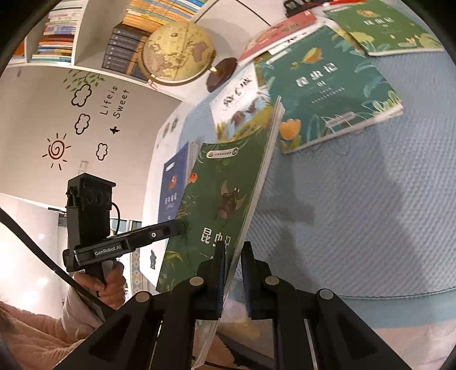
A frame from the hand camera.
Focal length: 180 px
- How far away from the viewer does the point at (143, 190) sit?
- about 1.587 m
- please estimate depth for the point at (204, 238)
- about 0.178 m
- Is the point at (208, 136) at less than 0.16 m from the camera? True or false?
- false
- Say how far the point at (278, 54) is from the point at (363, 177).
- about 0.277 m
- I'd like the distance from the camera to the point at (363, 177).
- about 0.140 m
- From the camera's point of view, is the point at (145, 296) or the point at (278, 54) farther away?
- the point at (278, 54)
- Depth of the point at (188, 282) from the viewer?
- about 0.078 m
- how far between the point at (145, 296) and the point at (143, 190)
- about 1.732 m
